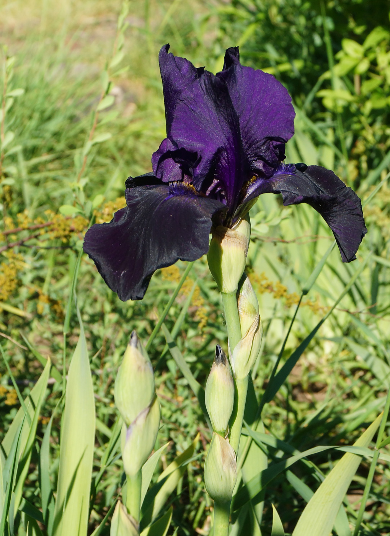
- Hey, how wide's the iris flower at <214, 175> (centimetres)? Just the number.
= 12.7
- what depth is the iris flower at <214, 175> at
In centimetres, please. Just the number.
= 38.2
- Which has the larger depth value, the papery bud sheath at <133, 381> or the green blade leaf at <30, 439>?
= green blade leaf
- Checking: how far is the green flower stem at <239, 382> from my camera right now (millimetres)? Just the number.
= 374
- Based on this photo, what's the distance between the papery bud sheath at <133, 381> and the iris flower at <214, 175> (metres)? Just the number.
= 0.120
